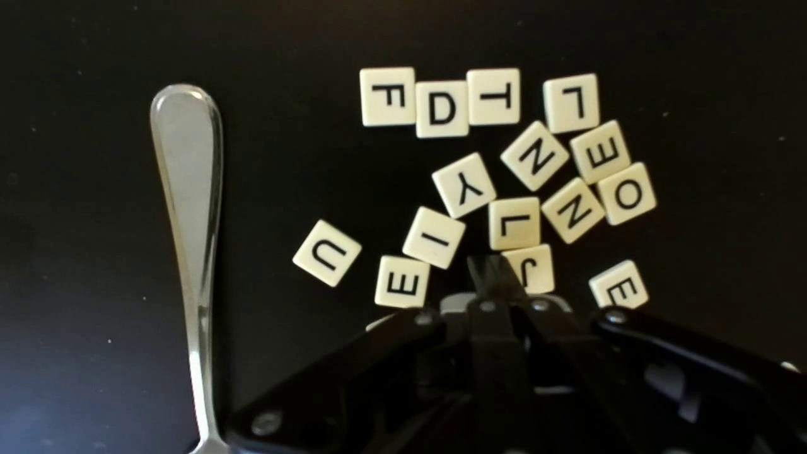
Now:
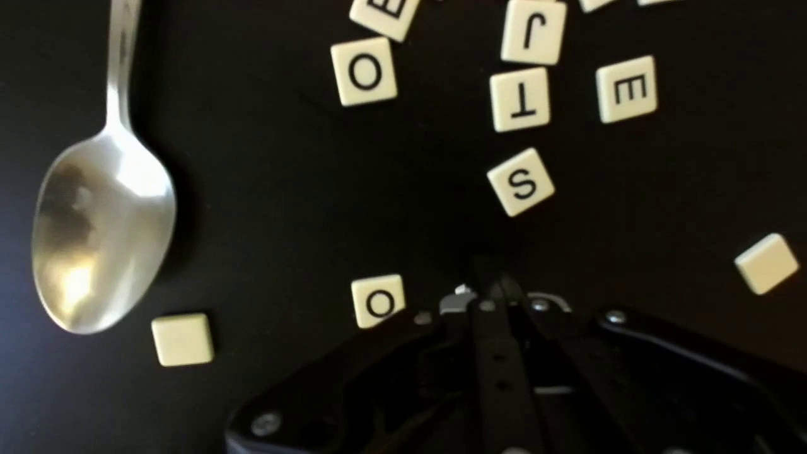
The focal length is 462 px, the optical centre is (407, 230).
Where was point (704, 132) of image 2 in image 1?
[698, 301]
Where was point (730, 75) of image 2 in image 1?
[706, 253]
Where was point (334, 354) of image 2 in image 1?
on the gripper
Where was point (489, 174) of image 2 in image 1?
hidden
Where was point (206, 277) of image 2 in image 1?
out of view
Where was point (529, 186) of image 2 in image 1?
hidden
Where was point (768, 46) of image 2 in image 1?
[731, 223]
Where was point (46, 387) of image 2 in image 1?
out of view
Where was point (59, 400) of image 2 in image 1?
out of view
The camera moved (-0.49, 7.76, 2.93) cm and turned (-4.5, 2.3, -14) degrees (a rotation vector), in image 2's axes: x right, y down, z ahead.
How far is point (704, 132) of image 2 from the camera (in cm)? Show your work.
Same point in image 1: (698, 301)
Lens distortion: small
Corrected for the turn = (698, 301) rotated by (4.5, -2.3, 14) degrees = (649, 327)
Disparity in y = 327 - 132 = 195 px
Pixels from centre = 327 - 230 = 97 px
Depth = (focal length * move down - pixels from centre * move ahead) / disparity = (462 * 7.76 - 97 * 2.93) / 195 = (3585.12 - 284.21) / 195 = 3300.91 / 195 = 16.9 cm
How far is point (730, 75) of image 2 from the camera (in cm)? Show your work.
Same point in image 1: (706, 253)
Lens distortion: small
Corrected for the turn = (706, 253) rotated by (4.5, -2.3, 14) degrees = (669, 284)
Disparity in y = 284 - 75 = 209 px
Pixels from centre = 284 - 230 = 54 px
Depth = (focal length * move down - pixels from centre * move ahead) / disparity = (462 * 7.76 - 54 * 2.93) / 209 = (3585.12 - 158.22) / 209 = 3426.9 / 209 = 16.4 cm
